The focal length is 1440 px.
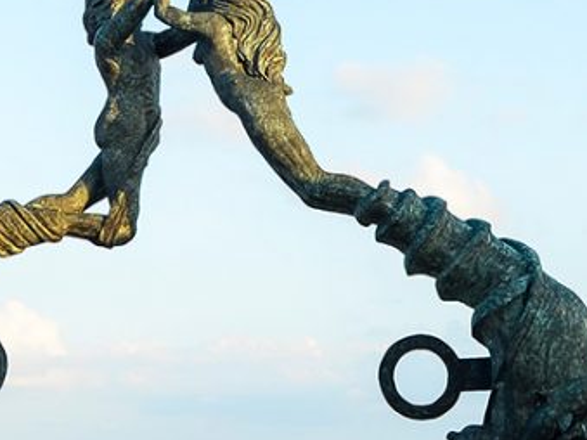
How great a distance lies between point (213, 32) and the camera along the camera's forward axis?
1686 centimetres

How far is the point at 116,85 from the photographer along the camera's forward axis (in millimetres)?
17569

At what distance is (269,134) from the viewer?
1666 cm

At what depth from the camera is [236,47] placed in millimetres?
16854

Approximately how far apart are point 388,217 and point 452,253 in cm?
82

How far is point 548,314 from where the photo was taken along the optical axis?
15597 millimetres

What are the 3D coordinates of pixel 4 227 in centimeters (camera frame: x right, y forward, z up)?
(-351, 1729, -9)

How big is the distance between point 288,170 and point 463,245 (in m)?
2.19

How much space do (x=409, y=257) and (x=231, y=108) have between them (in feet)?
8.99

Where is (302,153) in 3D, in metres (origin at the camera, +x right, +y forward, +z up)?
(0.09, 16.71, 0.78)

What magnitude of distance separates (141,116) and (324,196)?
8.70 feet

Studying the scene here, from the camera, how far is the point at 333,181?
16.6 meters

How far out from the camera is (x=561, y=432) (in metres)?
15.0

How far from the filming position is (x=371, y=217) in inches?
645

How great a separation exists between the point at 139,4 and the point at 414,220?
4.24m

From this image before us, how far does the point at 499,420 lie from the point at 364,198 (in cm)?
288

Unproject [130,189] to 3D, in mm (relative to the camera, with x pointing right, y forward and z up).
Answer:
(-2002, 17556, 374)

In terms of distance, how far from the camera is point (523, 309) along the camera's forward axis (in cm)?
1564
